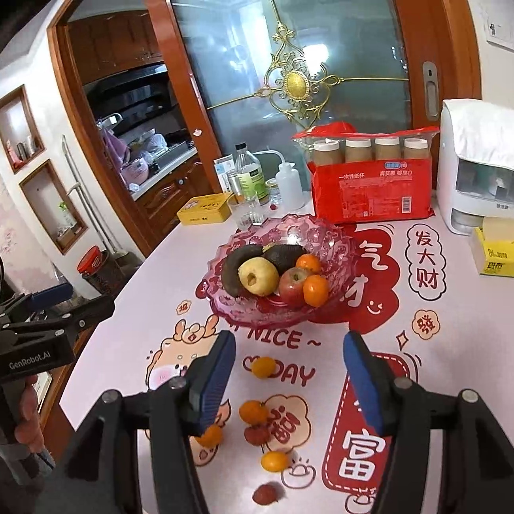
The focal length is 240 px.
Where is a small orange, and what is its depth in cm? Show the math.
Location: (315, 286)
Opposite edges: (316, 274), (316, 307)
Size in pixels = 307 - 274 = 33 px
Real size ≈ 4.5 cm
Depth = focal length * real size / size in pixels = 240 * 4.5 / 33 = 32.7 cm
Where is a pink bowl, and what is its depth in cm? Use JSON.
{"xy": [324, 240], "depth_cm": 46.5}
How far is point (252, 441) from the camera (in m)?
0.256
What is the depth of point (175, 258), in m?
0.616
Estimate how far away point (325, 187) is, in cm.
49.0
